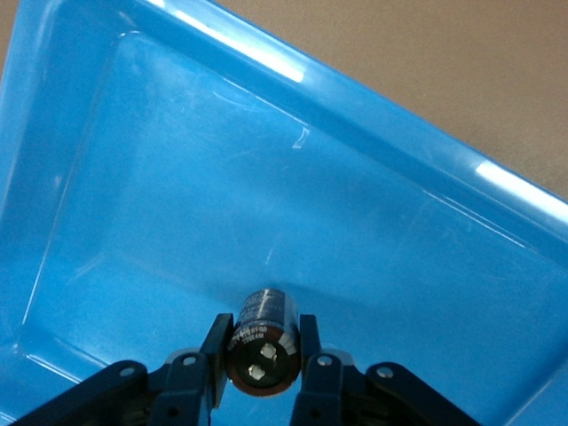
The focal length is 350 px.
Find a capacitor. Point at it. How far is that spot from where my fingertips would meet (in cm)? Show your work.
Where the fingertips would meet: at (265, 346), depth ≈ 16.4 cm
Capacitor: at (263, 350), depth ≈ 13.2 cm
Forward = object depth − fingertip depth = 13.2 − 16.4 = -3.2 cm
Right of the fingertips ≈ 0.1 cm
Down from the fingertips ≈ -1.1 cm
Straight-line distance = √(forward² + right² + down²) = √((-3.2)² + 0.1² + (-1.1)²) = 3.4 cm
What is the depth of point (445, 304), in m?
0.19
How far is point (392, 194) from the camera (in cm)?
17.3
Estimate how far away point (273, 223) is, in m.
0.18
